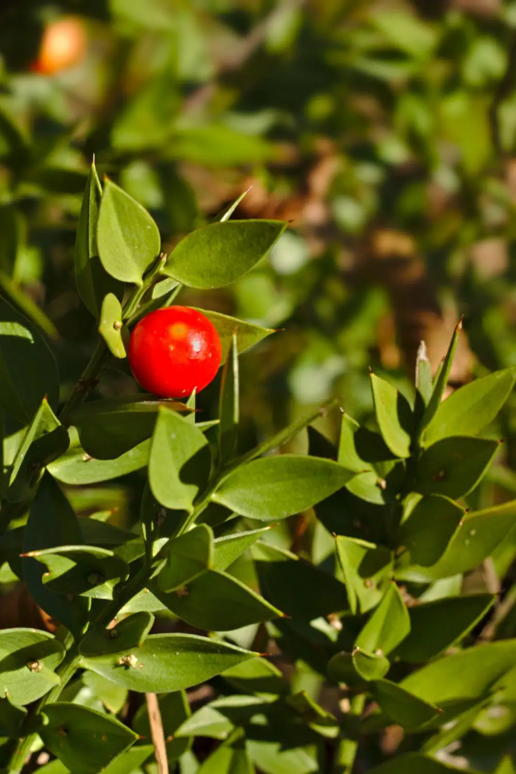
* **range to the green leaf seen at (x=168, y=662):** 6.3 in
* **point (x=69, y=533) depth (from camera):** 6.4 in
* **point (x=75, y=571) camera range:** 6.2 in
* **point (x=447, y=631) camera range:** 7.2 in
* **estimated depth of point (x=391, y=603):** 7.0 in
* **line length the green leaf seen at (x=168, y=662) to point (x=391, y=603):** 1.4 in
